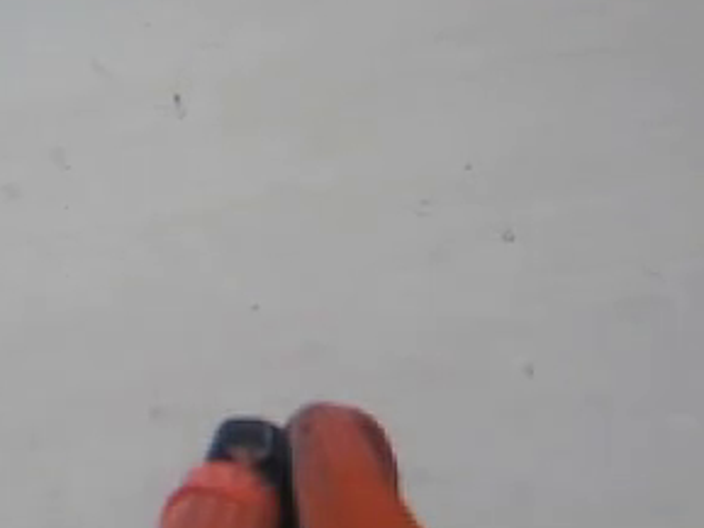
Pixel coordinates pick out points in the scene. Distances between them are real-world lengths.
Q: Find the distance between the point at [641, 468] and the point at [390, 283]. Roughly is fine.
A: Around 11cm.
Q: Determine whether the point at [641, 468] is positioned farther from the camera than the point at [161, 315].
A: Nope.
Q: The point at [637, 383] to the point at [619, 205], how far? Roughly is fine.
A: Around 8cm.
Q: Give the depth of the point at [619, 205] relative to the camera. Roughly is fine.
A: Around 42cm.
